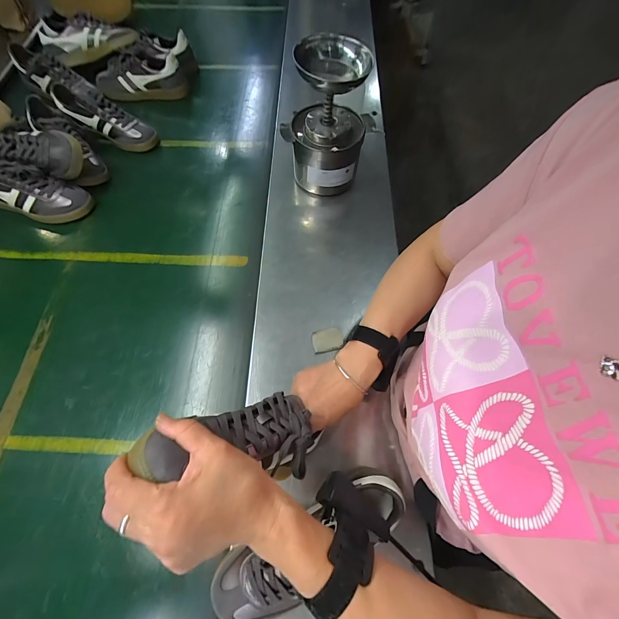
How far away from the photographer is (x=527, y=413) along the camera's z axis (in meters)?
0.20

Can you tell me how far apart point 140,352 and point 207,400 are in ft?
0.50

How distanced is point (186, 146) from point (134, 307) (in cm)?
48.8

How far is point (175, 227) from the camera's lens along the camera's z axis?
0.83m

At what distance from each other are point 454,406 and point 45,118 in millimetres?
966

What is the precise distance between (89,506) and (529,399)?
58.3 cm

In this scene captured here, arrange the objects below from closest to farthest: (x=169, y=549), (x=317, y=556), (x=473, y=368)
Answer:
(x=169, y=549) < (x=317, y=556) < (x=473, y=368)

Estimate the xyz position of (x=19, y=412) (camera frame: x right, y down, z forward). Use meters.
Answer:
(-0.476, 0.169, 0.502)

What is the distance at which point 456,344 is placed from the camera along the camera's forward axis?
0.28 meters

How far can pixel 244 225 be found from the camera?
2.326 feet

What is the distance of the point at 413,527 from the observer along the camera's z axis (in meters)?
0.43

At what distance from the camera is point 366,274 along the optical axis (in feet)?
1.96

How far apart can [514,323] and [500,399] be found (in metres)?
0.06

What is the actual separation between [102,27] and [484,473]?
130.8 cm

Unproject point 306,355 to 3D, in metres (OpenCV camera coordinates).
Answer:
(-0.006, 0.080, 0.527)

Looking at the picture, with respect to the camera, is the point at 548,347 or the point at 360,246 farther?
the point at 360,246

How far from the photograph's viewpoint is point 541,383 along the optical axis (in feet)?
0.67

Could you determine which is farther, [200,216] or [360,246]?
[200,216]

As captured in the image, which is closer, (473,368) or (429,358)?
(473,368)

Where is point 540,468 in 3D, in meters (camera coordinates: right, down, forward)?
(0.143, 0.098, 0.189)

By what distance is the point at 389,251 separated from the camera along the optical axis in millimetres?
624

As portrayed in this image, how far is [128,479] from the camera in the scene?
0.701 feet

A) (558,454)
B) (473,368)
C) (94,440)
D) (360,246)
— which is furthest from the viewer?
(360,246)
